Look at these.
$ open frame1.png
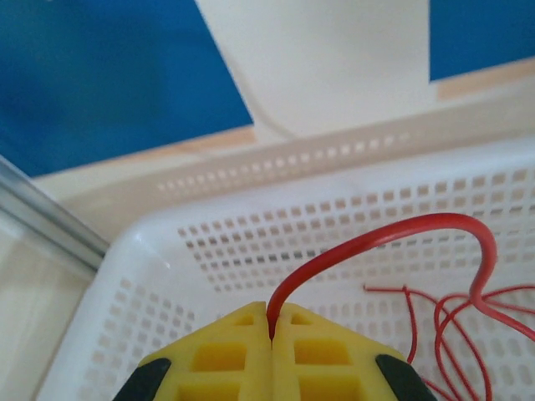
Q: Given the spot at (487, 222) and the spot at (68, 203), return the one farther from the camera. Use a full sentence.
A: Of the spot at (487, 222) and the spot at (68, 203), the more distant from the viewpoint is the spot at (68, 203).
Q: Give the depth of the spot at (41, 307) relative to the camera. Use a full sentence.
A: The depth of the spot at (41, 307) is 36.0 cm.
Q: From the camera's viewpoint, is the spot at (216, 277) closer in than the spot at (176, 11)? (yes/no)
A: no
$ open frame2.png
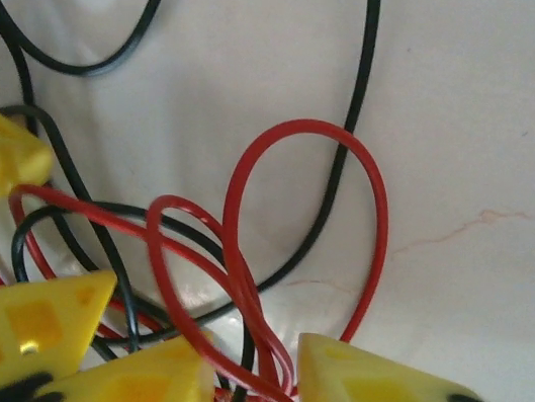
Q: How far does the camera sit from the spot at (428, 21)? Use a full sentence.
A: Measured from the camera, the spot at (428, 21) is 10.8 cm away.
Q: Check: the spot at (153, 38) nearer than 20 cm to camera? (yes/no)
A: yes
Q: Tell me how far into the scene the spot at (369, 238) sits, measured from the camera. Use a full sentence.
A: Looking through the camera, the spot at (369, 238) is about 12.0 cm away.
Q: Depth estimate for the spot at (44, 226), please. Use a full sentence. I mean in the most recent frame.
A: The spot at (44, 226) appears at a camera distance of 13.1 cm.
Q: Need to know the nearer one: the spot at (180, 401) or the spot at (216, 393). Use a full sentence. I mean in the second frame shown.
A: Of the spot at (180, 401) and the spot at (216, 393), the one in front from the camera's view is the spot at (180, 401).
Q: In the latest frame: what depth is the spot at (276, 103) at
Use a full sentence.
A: The spot at (276, 103) appears at a camera distance of 11.6 cm.
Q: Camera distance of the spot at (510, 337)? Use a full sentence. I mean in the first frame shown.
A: In camera coordinates, the spot at (510, 337) has a depth of 20.9 cm.
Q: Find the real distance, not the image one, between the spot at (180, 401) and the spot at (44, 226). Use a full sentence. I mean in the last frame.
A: The spot at (44, 226) lies at a distance from the spot at (180, 401) of about 9.6 cm.
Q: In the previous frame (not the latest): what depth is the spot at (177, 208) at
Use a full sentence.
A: The spot at (177, 208) is at a depth of 26.0 cm.
